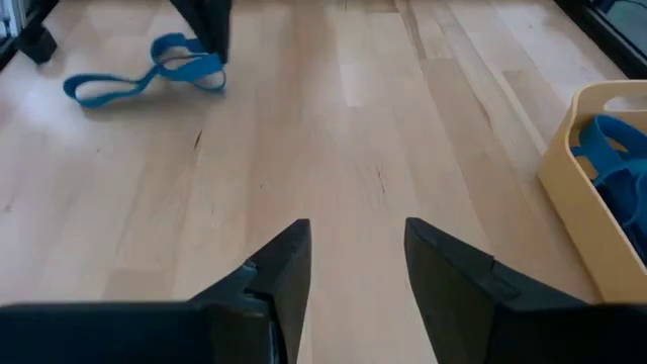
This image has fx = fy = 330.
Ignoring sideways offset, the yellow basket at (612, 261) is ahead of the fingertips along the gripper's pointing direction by 0.084 metres.
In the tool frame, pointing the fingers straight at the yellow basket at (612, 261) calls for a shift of 0.177 metres to the right and 0.068 metres down.
